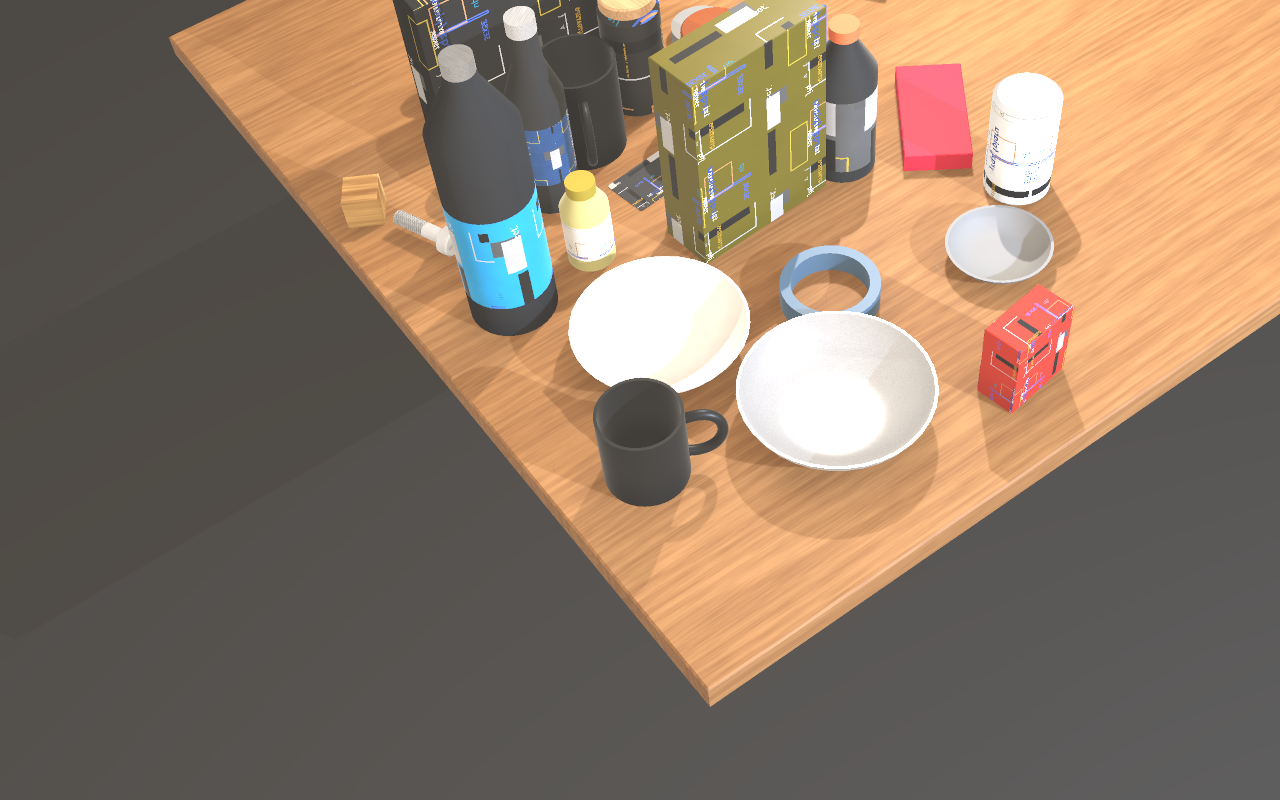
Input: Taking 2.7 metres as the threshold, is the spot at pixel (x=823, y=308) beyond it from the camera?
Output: No.
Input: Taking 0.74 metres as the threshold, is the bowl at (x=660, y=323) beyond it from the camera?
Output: Yes.
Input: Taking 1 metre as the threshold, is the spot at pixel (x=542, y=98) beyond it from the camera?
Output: Yes.
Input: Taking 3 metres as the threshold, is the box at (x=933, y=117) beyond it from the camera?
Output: No.
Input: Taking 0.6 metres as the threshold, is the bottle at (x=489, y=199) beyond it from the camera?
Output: Yes.
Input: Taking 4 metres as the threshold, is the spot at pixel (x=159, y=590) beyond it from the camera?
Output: No.
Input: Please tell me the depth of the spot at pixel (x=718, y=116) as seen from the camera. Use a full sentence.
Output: The image puts the spot at pixel (x=718, y=116) at a depth of 1.41 metres.
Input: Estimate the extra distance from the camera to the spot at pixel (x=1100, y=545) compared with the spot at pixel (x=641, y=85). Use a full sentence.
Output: The spot at pixel (x=1100, y=545) is farther from the camera than the spot at pixel (x=641, y=85) by 0.39 metres.
